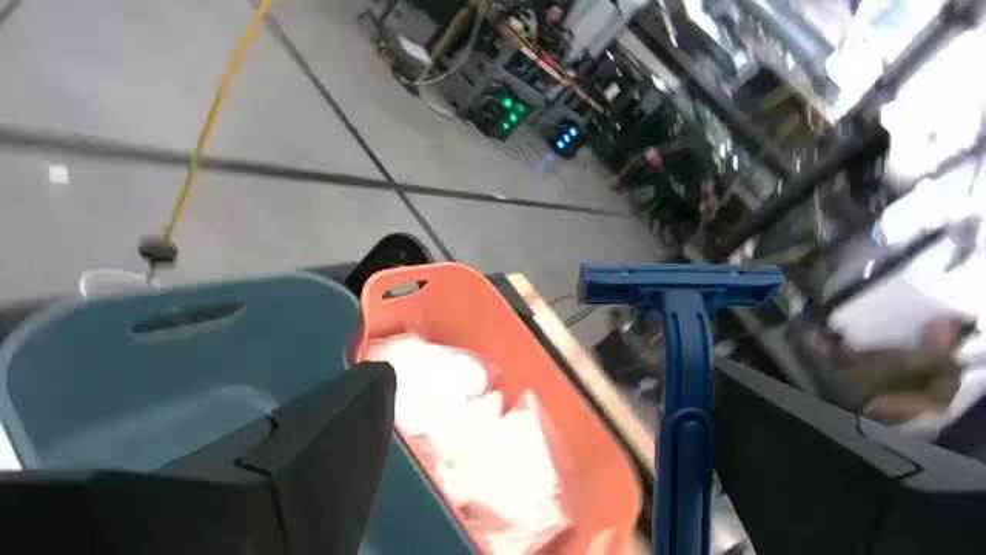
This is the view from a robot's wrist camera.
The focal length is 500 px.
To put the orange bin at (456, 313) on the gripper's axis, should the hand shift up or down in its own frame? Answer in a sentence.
Move the gripper down.
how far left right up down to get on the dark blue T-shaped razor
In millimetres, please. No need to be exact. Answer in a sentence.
Slide 30 mm right and 17 mm up.
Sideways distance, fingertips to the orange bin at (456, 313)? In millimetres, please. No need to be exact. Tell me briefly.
From here, 40 mm left.
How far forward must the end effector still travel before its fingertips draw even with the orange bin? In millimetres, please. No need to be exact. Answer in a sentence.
I'd say 229 mm.
